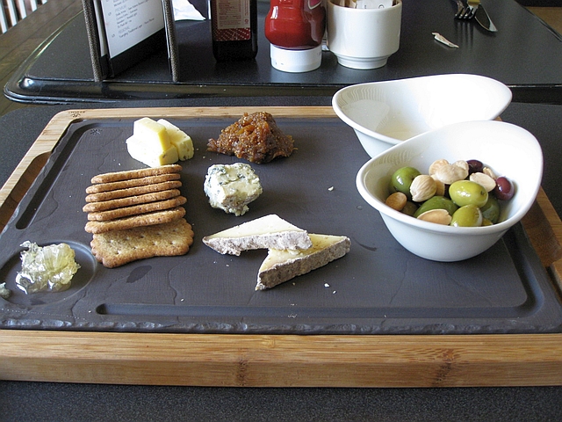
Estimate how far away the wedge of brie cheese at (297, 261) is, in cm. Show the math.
Endpoints: (257, 276), (349, 238)
True span ≈ 6.2 cm
Span in the image = √((349 − 257)² + (276 − 238)²) = 100 px
Focal length ≈ 590 px
Depth = focal length × true span ÷ span in the image = 590 × 6.2 ÷ 100 = 36.6 cm
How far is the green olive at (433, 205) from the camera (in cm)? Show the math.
Endpoints: (415, 211), (456, 209)
True span ≈ 2.6 cm
Span in the image = √((456 − 415)² + (211 − 209)²) = 41 px
Depth = focal length × true span ÷ span in the image = 590 × 2.6 ÷ 41 = 37.4 cm
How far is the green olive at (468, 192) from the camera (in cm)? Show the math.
Endpoints: (448, 193), (488, 193)
True span ≈ 2.4 cm
Span in the image = 488 − 448 = 40 px
Depth = focal length × true span ÷ span in the image = 590 × 2.4 ÷ 40 = 35.4 cm
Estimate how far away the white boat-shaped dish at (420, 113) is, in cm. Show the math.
Endpoints: (355, 134), (507, 86)
True span ≈ 13.5 cm
Span in the image = √((507 − 355)² + (134 − 86)²) = 159 px
Depth = focal length × true span ÷ span in the image = 590 × 13.5 ÷ 159 = 50.1 cm
